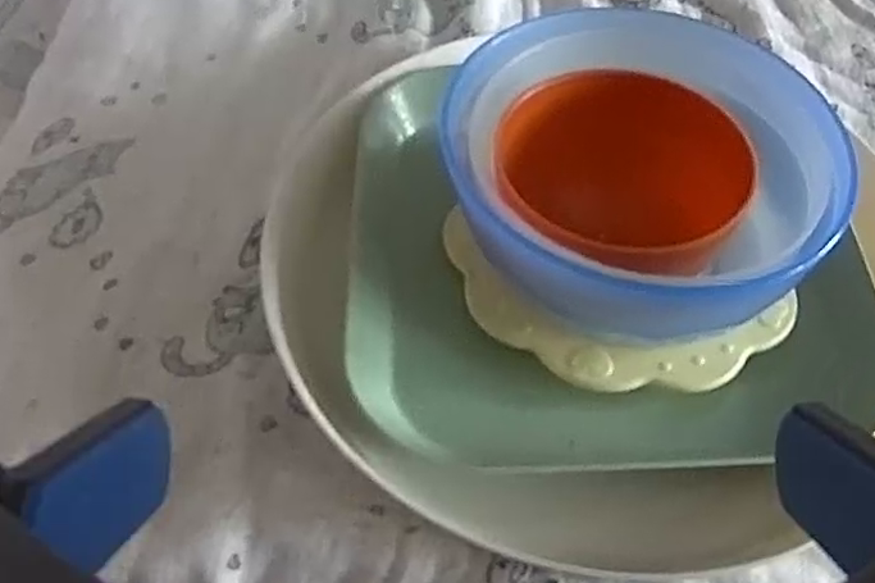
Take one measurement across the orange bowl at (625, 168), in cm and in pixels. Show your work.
True size ≈ 6.5 cm
Edge pixels: (508, 108), (739, 223)
Size in pixels = sqrt((739 - 508)^2 + (223 - 108)^2) = 258 px
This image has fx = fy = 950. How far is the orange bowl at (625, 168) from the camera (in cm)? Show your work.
Depth = focal length * true size / size in pixels = 950 * 6.5 / 258 = 23.9 cm
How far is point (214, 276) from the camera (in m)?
0.258
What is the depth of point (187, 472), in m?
0.211
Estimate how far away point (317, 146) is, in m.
0.267
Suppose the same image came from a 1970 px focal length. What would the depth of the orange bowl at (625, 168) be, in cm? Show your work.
Depth = focal length * true size / size in pixels = 1970 * 6.5 / 258 = 49.6 cm
